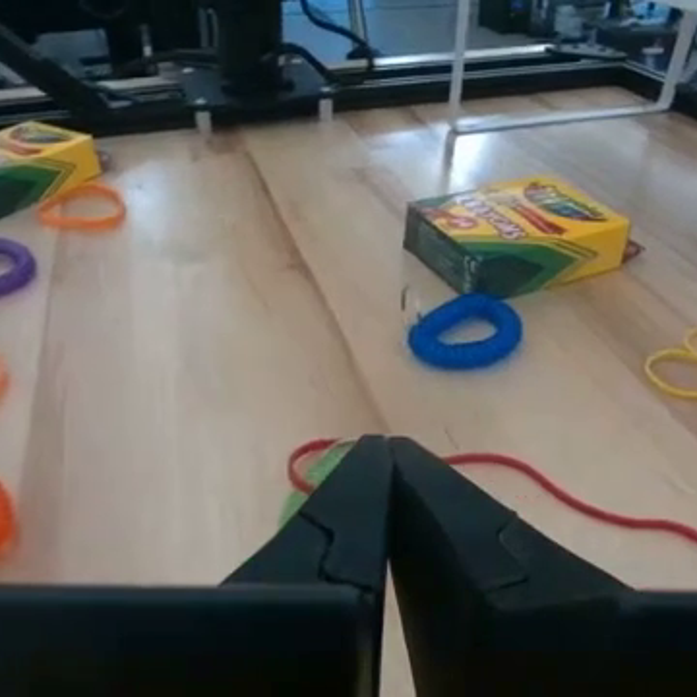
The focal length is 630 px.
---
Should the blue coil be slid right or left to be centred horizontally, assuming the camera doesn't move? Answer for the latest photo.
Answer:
Left.
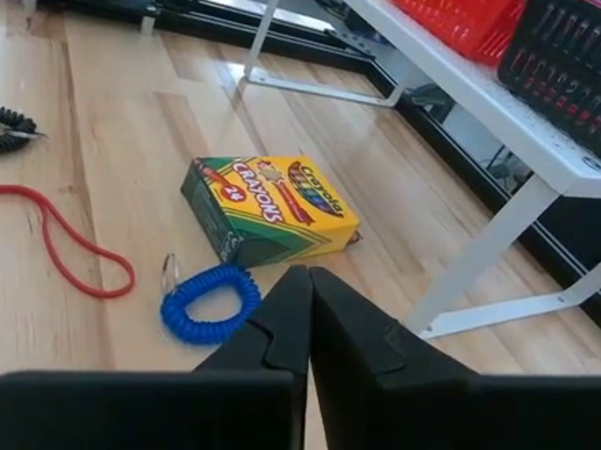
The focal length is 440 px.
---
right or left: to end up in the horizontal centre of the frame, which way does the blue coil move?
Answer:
Right.
